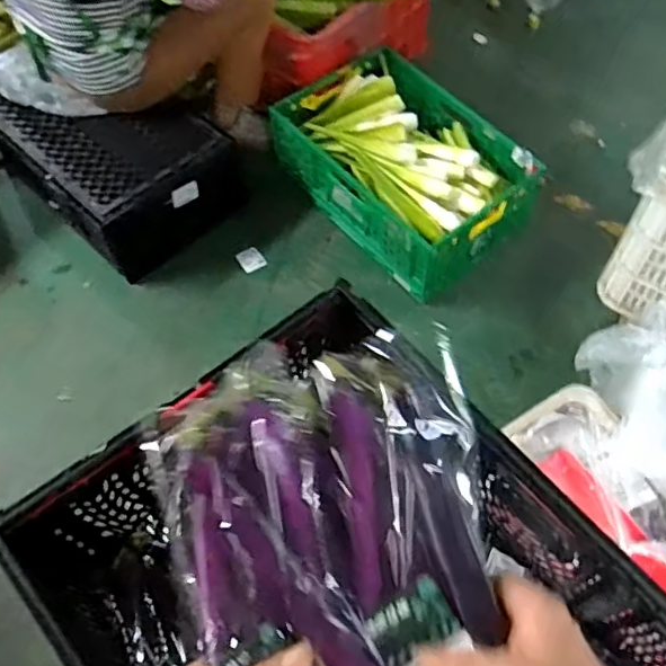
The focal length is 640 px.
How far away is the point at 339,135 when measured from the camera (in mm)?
1809

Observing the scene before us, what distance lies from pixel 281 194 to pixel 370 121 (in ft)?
1.025

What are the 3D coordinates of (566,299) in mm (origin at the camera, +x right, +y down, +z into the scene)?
(685, -96, 1856)

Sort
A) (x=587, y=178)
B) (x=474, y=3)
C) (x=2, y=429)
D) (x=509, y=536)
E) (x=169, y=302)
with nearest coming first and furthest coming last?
(x=509, y=536) < (x=2, y=429) < (x=169, y=302) < (x=587, y=178) < (x=474, y=3)

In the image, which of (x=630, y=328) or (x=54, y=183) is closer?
(x=630, y=328)

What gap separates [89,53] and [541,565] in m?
1.557

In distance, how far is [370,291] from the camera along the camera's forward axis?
184.5 cm

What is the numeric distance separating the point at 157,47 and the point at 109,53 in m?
0.126

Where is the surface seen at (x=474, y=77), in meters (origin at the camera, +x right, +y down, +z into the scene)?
(0.507, -0.893, 2.335)

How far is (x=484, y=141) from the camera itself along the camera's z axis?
182.6 centimetres

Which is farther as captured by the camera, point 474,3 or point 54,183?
point 474,3

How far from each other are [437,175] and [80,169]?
35.54 inches

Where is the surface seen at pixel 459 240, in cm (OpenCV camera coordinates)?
(31.8, -22.7, 161.7)

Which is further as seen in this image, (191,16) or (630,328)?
(191,16)

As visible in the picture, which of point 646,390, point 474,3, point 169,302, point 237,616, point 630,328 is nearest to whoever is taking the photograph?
point 237,616

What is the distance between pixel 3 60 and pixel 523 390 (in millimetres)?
1592

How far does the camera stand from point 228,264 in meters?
1.844

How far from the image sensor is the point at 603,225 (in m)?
1.897

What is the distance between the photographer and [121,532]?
70.5 centimetres

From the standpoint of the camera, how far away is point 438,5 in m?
2.478

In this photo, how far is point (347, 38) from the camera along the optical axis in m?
1.868

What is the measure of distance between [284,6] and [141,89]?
0.462 metres

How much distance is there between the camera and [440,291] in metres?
1.778
